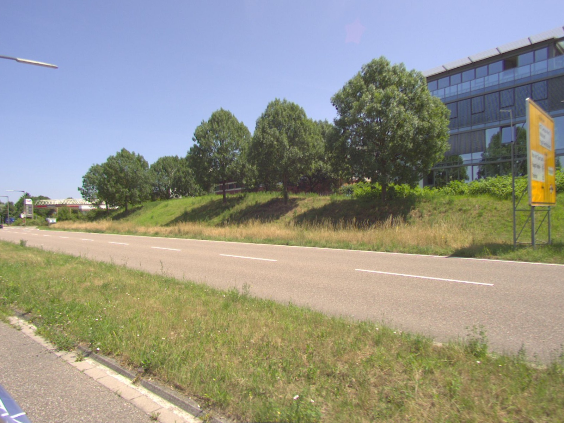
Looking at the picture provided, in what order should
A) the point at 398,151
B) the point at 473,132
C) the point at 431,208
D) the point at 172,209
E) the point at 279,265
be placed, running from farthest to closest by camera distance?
1. the point at 172,209
2. the point at 473,132
3. the point at 431,208
4. the point at 398,151
5. the point at 279,265

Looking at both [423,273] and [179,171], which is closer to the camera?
[423,273]

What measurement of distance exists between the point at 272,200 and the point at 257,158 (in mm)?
6048

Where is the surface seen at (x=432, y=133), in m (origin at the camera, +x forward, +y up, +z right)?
(22.27, 4.70, 9.36)

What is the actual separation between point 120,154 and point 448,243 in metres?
57.9

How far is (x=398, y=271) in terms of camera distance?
8841 millimetres

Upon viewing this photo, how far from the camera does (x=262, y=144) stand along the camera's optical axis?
30092 mm

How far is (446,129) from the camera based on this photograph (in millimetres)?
22120

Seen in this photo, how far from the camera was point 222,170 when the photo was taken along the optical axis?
120ft

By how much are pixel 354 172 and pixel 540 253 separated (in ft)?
47.6

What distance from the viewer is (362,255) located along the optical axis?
12.1m

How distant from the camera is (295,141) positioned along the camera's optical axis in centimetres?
2969

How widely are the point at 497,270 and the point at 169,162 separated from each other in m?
67.1

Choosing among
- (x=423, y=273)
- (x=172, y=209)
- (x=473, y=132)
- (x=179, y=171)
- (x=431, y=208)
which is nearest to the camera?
(x=423, y=273)

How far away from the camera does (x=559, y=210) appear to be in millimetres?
18492

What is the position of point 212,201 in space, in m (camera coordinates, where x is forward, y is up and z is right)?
(43.69, 1.19, -8.68)

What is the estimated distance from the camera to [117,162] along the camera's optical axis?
57130 mm

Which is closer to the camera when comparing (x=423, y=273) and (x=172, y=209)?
(x=423, y=273)

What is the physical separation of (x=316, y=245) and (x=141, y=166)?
50687mm

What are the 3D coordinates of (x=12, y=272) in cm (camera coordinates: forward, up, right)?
(863, -150, -681)

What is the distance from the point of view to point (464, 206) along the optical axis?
21.9 metres

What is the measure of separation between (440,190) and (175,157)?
5456 cm

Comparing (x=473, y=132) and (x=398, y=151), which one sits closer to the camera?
(x=398, y=151)
